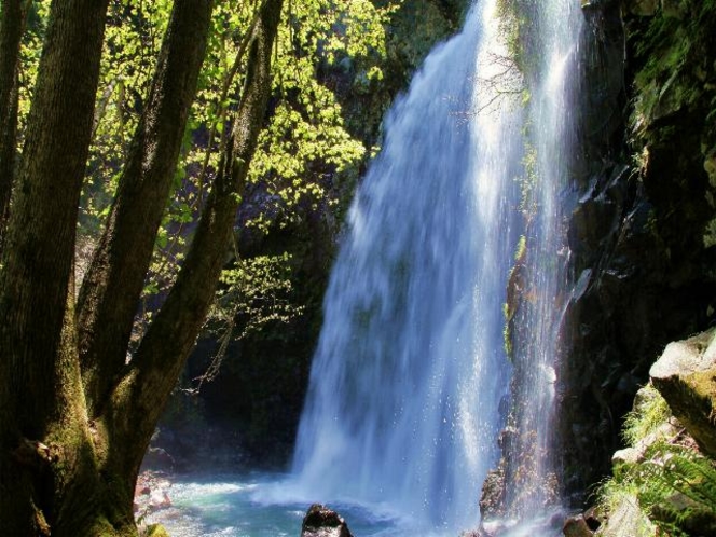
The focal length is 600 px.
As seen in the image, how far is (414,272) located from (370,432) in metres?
5.04

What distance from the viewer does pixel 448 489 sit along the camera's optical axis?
13953mm

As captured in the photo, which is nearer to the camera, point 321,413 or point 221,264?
point 221,264

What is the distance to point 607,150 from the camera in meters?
9.04

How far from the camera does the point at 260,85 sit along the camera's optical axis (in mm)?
3938

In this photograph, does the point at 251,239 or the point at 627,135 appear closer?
the point at 627,135

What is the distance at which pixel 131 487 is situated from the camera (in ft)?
10.1

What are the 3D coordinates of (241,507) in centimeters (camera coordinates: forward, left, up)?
(1460, 283, -577)

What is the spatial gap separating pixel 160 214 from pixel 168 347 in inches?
29.1

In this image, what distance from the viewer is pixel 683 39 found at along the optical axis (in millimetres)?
6332

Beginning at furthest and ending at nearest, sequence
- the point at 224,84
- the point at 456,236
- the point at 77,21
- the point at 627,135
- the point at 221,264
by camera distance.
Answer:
the point at 456,236 → the point at 627,135 → the point at 224,84 → the point at 221,264 → the point at 77,21

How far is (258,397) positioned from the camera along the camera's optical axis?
21.0m

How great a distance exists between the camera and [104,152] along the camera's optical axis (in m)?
8.84

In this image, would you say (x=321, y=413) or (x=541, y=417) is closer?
(x=541, y=417)

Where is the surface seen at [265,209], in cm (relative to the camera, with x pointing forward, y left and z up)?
(2011, 307, 196)

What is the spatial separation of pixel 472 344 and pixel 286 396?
8052 mm

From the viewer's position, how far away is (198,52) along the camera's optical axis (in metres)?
3.42

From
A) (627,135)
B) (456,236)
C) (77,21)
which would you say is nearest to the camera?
(77,21)

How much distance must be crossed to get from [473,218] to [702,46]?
11403mm

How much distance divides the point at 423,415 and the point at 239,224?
9022mm

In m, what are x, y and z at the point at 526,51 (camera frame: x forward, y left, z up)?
(11.90, -3.32, 4.28)

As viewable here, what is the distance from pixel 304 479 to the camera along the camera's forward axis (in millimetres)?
18047

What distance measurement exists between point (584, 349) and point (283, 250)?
521 inches
